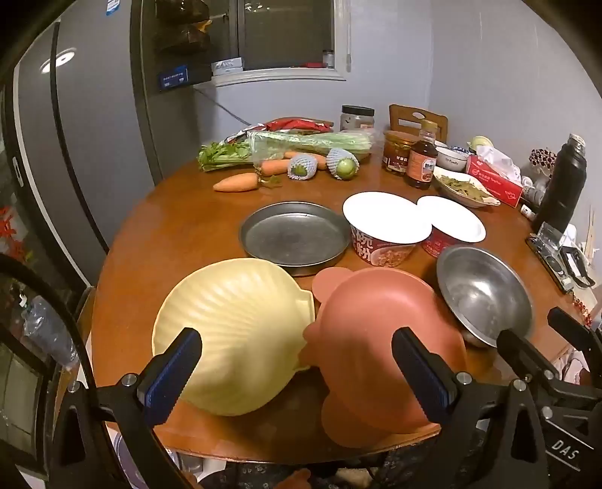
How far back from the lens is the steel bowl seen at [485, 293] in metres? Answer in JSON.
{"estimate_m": 0.222}

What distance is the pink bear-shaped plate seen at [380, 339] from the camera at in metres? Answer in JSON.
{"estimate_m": 0.190}

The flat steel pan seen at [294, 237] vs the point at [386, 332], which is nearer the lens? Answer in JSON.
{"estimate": "point at [386, 332]"}

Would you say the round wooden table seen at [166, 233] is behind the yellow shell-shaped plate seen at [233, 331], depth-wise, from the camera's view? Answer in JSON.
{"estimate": true}

